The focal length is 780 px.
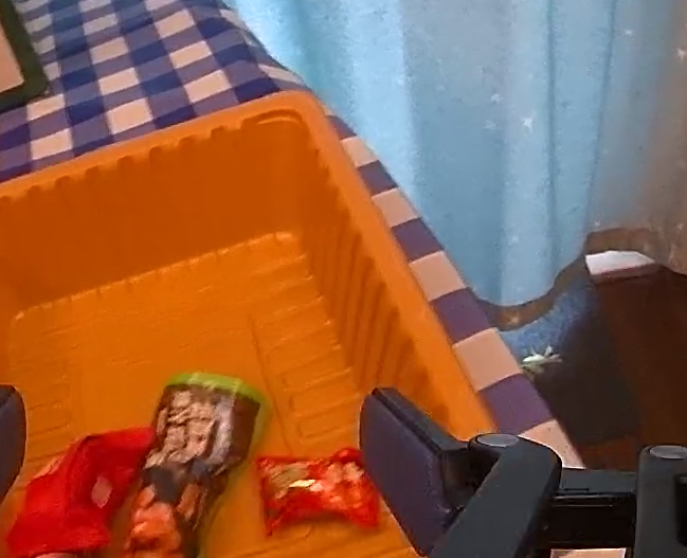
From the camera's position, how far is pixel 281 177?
0.40 metres

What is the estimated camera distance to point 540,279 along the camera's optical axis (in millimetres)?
1214

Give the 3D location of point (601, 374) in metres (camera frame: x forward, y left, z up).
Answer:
(1.233, -0.421, -0.156)

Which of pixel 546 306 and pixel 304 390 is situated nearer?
pixel 304 390

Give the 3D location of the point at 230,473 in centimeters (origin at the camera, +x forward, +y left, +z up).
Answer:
(31.5, 4.4, -8.0)

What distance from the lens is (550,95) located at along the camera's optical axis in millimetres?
975

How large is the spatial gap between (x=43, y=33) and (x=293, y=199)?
36.5 centimetres

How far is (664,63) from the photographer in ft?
3.46

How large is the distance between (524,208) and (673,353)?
15.79 inches

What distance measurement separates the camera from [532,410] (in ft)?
1.06

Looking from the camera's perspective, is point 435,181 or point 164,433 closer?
point 164,433

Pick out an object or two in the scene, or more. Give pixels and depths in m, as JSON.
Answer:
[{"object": "green-topped dark packet", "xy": [195, 441], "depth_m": 0.315}, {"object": "red packet", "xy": [73, 486], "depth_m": 0.288}, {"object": "orange tray", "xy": [365, 211], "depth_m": 0.328}, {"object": "small red candy", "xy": [315, 486], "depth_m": 0.295}]

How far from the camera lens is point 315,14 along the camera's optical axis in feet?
2.96

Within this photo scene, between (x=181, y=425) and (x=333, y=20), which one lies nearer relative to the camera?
(x=181, y=425)

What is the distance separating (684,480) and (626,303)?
4.305 ft

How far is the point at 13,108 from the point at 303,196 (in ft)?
0.94

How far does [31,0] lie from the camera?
693 mm

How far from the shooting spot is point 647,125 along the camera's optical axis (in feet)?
3.73
